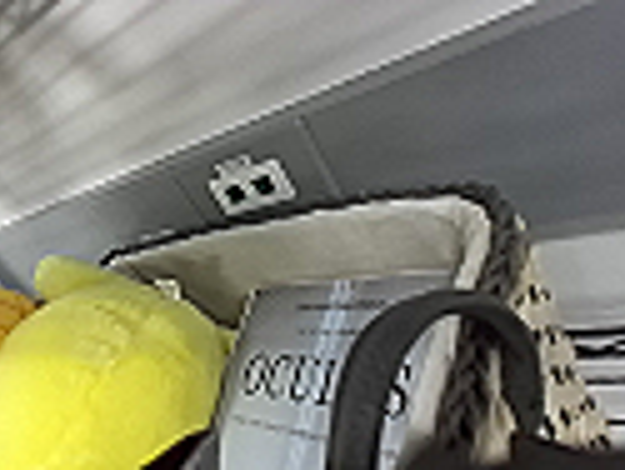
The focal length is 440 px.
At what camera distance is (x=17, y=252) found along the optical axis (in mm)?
546

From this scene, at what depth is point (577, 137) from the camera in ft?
0.807

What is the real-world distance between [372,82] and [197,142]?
18.9cm

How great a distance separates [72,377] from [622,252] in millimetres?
379

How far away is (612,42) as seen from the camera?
21.3 centimetres

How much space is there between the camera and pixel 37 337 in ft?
0.805

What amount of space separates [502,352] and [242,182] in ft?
0.767

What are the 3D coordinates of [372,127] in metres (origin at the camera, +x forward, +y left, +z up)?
(0.280, -0.038, 0.068)

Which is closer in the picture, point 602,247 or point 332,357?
point 332,357

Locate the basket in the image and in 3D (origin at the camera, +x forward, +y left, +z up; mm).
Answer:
[382,252], at (260, -41, -10)

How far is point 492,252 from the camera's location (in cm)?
18.1

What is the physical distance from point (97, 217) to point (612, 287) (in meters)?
0.467

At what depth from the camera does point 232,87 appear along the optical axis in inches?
13.74

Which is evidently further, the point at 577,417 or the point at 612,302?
the point at 612,302

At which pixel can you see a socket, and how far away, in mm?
[247, 182], 336 mm

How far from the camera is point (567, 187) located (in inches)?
10.43

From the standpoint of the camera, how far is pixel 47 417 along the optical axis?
0.225 meters

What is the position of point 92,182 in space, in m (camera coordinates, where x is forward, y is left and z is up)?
(0.476, 0.247, 0.059)
